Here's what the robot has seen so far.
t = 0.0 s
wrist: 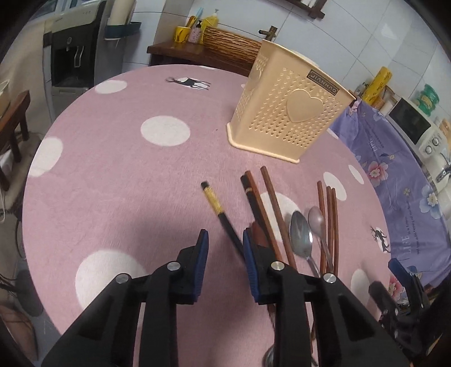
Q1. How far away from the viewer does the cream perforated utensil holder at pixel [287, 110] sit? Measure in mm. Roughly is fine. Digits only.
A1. 195

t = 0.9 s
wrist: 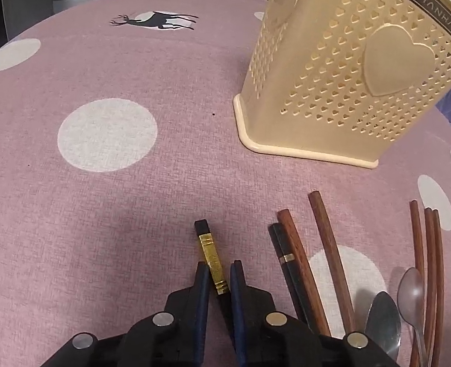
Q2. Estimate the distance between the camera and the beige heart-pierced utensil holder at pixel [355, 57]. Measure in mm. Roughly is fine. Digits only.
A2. 116

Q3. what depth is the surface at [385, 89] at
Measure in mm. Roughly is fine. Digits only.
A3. 134

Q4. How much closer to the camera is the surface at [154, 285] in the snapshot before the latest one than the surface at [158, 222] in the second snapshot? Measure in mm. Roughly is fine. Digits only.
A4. 74

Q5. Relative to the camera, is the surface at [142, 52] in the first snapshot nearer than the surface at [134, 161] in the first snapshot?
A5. no

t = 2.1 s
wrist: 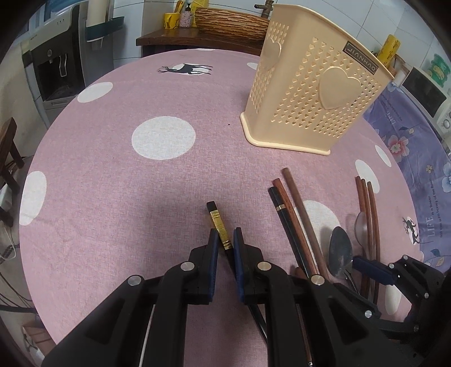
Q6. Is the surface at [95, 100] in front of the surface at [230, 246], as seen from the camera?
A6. no

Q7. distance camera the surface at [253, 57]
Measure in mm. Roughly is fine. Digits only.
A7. 395

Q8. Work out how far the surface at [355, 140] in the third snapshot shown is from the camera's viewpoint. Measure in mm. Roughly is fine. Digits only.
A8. 278

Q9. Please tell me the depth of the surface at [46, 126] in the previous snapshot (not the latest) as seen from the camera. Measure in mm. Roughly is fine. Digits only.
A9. 153

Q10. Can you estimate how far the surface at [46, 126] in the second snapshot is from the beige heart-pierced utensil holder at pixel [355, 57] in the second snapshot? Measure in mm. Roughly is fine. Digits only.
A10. 201

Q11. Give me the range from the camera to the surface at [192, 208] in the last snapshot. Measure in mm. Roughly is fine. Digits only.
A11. 138

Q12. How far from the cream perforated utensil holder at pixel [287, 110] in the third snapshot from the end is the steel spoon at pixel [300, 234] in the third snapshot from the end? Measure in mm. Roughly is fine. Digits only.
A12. 153

